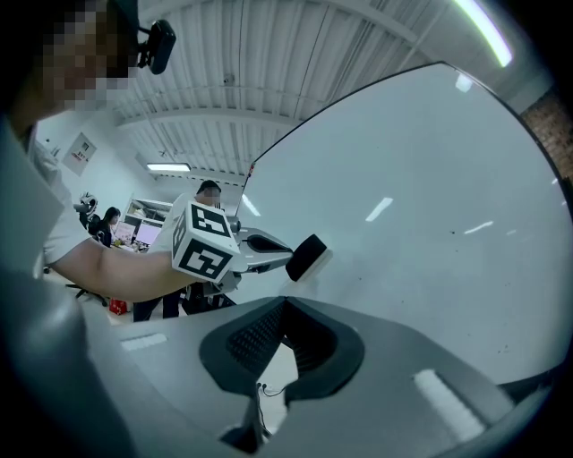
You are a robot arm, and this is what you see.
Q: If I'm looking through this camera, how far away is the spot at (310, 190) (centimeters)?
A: 41.1 cm.
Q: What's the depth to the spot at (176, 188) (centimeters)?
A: The depth is 347.3 cm.
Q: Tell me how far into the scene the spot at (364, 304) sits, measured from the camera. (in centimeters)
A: Roughly 20.3 cm.
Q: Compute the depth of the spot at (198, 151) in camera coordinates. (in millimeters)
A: Close to 2626 mm.
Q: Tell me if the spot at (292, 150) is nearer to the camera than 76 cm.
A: yes
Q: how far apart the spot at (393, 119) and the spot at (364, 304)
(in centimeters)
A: Around 47.9 cm, point to point.
